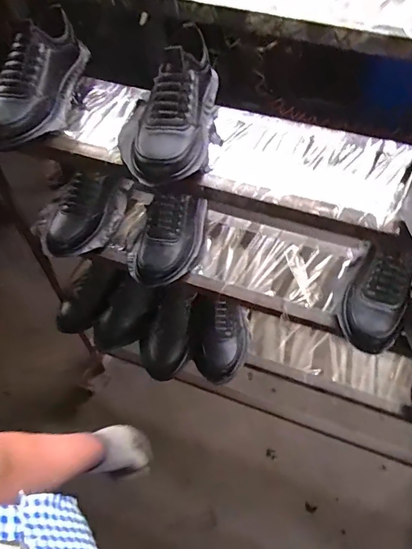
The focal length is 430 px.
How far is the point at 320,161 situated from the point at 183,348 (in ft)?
1.890

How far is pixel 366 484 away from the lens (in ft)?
4.918

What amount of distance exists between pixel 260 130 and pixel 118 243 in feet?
1.341

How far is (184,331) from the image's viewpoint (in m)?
1.078

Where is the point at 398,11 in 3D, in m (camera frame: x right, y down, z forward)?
(0.190, -0.259, 0.418)

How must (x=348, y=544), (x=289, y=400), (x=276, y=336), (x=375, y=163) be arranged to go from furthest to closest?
1. (x=289, y=400)
2. (x=348, y=544)
3. (x=276, y=336)
4. (x=375, y=163)

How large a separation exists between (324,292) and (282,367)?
27.3cm

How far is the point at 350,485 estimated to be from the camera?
1506mm

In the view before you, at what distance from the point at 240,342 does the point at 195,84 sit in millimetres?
617

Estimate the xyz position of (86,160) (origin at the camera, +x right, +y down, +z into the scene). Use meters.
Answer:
(-0.192, -0.185, 0.702)

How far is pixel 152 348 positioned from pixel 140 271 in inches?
11.47

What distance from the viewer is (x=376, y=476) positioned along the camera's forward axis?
59.17 inches

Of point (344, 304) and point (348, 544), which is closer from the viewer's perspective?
point (344, 304)

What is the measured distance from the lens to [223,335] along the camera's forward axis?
104.8cm

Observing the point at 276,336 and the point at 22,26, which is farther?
the point at 276,336

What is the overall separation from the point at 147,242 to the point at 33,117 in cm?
30.0

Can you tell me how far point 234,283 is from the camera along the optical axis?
88.5 centimetres

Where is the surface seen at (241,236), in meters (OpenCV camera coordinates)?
(0.078, -0.085, 0.960)

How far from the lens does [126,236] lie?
954mm

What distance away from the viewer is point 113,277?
110.7cm

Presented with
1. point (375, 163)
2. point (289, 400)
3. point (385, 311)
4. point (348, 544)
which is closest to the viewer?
point (375, 163)

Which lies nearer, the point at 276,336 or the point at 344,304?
the point at 344,304

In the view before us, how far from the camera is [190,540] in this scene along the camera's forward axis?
4.728 ft
